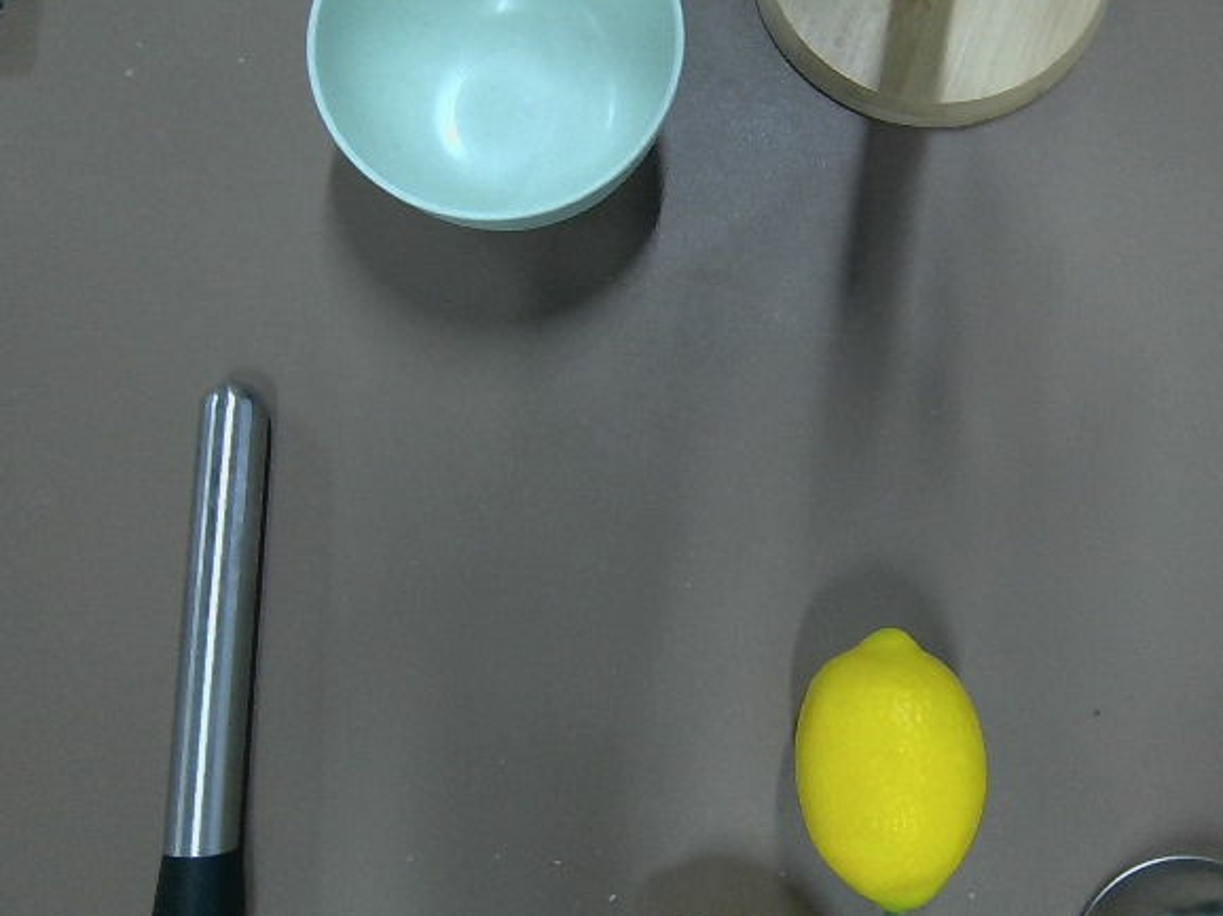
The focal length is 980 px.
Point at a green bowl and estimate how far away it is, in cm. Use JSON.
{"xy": [496, 92], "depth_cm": 39.7}
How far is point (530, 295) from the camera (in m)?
0.393
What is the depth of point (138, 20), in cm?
40.8
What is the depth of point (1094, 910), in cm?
35.9
